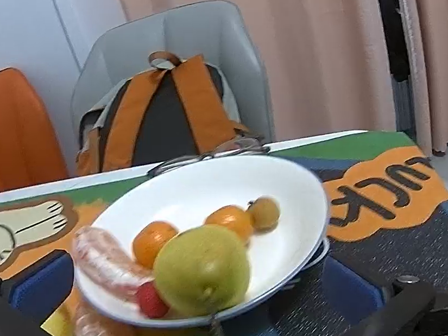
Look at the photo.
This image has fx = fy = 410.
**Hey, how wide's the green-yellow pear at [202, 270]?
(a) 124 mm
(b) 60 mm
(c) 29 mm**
(b)

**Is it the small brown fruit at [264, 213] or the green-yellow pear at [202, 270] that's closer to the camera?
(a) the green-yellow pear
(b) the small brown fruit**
(a)

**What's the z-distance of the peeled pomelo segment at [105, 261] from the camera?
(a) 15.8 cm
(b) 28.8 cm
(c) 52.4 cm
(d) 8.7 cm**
(b)

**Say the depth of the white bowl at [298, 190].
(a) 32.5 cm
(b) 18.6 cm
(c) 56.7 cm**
(a)

